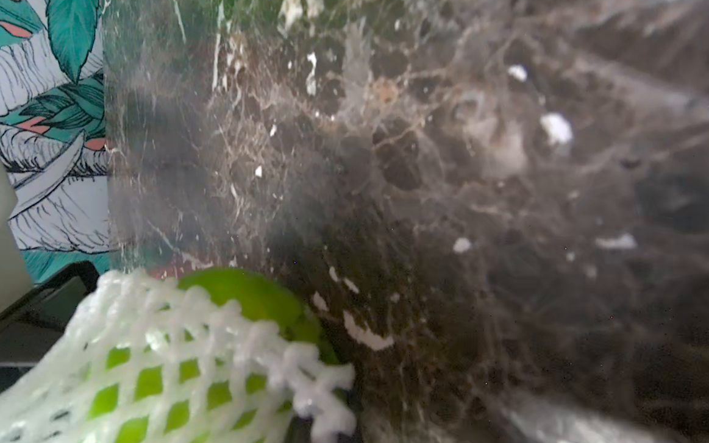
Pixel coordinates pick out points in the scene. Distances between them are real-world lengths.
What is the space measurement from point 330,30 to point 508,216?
0.075m

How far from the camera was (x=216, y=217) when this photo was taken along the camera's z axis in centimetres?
20.9

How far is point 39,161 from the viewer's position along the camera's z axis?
1.738ft

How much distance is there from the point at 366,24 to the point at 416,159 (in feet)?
0.127

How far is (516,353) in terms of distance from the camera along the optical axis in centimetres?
8.5

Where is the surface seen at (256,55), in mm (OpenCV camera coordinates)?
(-40, -63, 160)

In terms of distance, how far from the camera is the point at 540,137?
7.7cm

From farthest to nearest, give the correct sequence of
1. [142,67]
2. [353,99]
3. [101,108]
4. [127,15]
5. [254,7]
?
[101,108], [127,15], [142,67], [254,7], [353,99]

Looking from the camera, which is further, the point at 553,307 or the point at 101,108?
the point at 101,108

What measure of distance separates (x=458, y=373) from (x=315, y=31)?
0.100 meters

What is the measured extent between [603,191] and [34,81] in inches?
25.74

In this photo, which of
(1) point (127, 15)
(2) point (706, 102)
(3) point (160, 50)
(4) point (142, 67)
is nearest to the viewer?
(2) point (706, 102)

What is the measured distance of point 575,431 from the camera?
3.06 inches

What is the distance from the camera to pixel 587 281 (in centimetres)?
7.4

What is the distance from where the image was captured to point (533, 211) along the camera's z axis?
79 millimetres

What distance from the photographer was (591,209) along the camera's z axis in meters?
0.072

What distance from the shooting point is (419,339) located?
0.104m

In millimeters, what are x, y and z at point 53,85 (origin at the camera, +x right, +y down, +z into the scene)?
(-410, -173, 511)

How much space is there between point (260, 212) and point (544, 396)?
0.119 meters

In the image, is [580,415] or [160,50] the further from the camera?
[160,50]

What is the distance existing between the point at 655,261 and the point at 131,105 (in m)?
0.408

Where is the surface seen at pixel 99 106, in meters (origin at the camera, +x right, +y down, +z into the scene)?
(-0.371, -0.155, 0.553)

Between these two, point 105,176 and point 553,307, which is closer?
point 553,307
